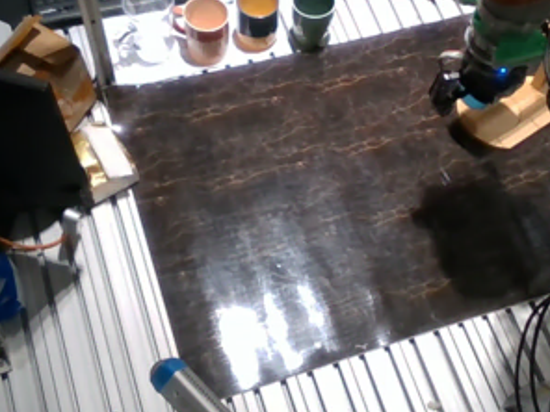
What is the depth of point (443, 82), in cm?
123.4
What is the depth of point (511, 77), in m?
1.305
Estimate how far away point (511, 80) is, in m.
1.303
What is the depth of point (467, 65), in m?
1.216
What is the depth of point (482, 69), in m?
1.196
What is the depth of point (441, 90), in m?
1.243
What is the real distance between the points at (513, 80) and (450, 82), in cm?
13.3
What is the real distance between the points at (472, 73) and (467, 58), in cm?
2.3
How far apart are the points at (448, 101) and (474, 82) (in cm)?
5.1
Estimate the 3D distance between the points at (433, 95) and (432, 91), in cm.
0.6
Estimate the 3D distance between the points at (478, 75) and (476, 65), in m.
0.017
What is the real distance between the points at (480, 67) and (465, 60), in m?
0.033
